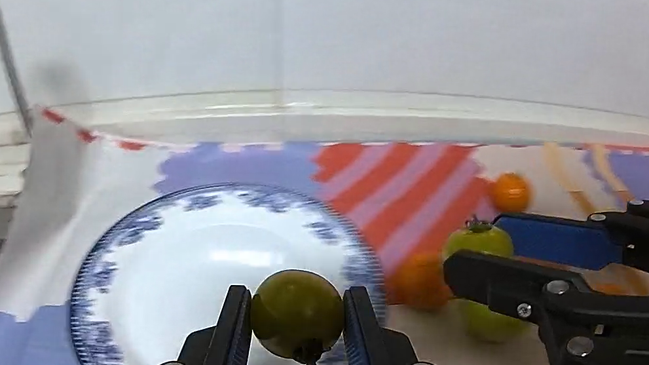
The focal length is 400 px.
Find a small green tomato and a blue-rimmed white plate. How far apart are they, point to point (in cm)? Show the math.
Small green tomato: at (296, 318), depth ≈ 11.2 cm
Blue-rimmed white plate: at (171, 275), depth ≈ 28.0 cm
Gap in the image plane ≈ 9.4 cm
Depth gap = 28.0 - 11.2 = 16.8 cm
Straight-line distance = sqrt(gap in the image plane^2 + depth gap^2) = sqrt(9.4^2 + 16.8^2) = 19.3 cm
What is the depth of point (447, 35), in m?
0.35
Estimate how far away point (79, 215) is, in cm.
34.1
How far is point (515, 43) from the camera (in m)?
0.36
